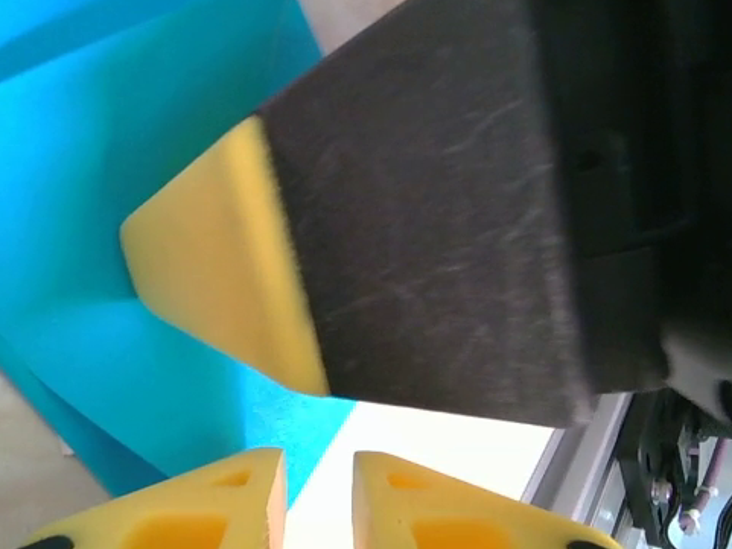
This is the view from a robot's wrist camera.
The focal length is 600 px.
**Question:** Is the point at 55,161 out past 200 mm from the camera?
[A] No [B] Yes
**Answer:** [A] No

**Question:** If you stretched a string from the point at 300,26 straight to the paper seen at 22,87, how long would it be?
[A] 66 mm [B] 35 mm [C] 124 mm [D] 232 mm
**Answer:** [A] 66 mm

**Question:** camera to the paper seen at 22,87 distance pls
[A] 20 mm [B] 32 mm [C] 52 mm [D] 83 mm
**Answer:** [D] 83 mm

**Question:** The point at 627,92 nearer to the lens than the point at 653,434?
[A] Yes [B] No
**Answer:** [A] Yes

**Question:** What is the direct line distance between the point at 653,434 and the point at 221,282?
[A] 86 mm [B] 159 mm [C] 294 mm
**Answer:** [C] 294 mm

